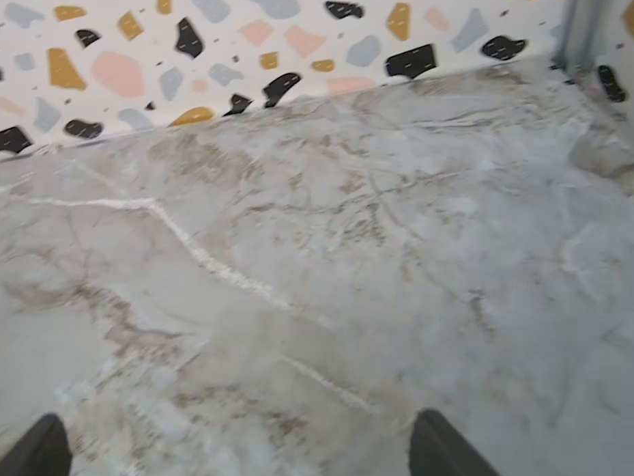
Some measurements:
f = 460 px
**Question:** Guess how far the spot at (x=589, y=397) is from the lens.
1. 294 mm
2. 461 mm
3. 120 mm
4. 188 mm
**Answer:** 1.

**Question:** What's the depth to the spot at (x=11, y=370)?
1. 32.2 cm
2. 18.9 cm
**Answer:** 1.

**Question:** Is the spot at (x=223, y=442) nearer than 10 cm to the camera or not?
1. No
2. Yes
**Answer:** 1.

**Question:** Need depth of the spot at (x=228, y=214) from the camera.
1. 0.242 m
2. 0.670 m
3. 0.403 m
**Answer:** 3.

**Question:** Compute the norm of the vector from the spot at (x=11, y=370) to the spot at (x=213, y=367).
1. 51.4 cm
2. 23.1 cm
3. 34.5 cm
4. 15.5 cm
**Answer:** 4.

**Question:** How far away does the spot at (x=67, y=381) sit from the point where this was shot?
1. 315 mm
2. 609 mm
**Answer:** 1.

